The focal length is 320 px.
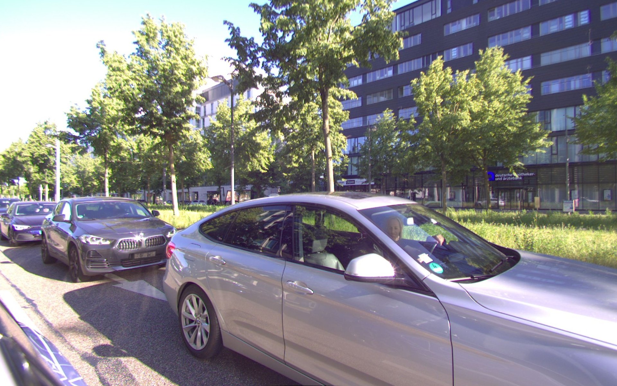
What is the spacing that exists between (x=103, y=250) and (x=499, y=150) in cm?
2793

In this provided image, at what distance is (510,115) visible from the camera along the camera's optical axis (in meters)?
27.2

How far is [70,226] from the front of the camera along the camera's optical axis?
610 centimetres

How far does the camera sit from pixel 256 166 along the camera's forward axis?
1312 inches

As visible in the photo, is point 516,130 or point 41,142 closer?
point 516,130

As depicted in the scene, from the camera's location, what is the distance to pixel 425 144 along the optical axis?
1873cm

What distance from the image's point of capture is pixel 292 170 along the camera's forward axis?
38148 millimetres

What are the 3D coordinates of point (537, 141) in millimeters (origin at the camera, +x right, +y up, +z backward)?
(20078, 4249, -27555)

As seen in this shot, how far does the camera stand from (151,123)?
53.0 feet

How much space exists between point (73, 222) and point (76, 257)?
921 millimetres

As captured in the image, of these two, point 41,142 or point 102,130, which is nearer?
point 102,130

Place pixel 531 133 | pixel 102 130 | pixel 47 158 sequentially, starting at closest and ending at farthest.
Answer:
pixel 102 130, pixel 531 133, pixel 47 158

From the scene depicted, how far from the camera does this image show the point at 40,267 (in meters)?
7.19

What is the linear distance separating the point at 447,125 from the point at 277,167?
3046 centimetres

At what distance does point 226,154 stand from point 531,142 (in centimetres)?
2787

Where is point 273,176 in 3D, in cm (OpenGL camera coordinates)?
(-430, 215, -4645)

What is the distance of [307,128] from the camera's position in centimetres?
2662

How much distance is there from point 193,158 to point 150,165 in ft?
30.9

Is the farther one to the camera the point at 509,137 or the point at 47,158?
the point at 47,158

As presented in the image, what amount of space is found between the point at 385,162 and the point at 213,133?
18029 millimetres

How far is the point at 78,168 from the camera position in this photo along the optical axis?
63.9m

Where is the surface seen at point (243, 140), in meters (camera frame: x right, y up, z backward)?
(-5.52, 4.62, -29.56)

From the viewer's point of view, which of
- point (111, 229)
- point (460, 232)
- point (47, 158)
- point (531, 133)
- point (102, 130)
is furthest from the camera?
point (47, 158)
